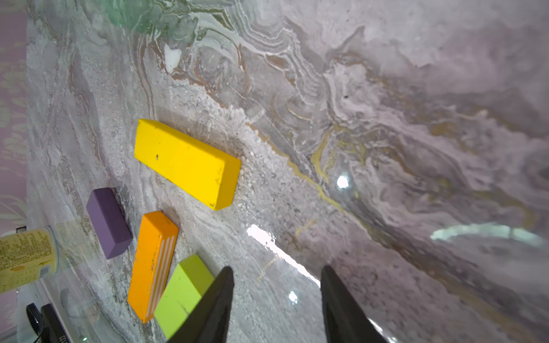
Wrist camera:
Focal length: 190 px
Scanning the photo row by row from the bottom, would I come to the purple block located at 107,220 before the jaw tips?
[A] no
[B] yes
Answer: [A]
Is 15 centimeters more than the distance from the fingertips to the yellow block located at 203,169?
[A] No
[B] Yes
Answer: [B]
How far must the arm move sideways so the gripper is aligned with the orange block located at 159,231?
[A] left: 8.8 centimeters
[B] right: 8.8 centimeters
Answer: [A]
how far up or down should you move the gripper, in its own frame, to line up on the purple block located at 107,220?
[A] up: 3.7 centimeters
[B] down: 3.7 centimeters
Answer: [B]
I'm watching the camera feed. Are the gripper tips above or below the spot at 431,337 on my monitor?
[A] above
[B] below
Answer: [A]
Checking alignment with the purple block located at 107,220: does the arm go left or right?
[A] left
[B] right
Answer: [A]
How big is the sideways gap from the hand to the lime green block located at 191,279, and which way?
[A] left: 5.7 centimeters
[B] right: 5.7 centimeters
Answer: [A]
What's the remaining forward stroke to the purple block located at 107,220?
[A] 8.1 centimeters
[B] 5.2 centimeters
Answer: [A]
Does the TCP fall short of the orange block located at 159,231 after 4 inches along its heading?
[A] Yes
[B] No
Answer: [B]
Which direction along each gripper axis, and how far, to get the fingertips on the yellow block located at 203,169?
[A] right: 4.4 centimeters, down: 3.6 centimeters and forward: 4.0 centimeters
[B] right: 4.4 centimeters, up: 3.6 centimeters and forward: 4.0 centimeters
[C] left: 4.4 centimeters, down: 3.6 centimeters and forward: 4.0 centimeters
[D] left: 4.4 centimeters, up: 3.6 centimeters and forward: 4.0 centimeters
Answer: [D]
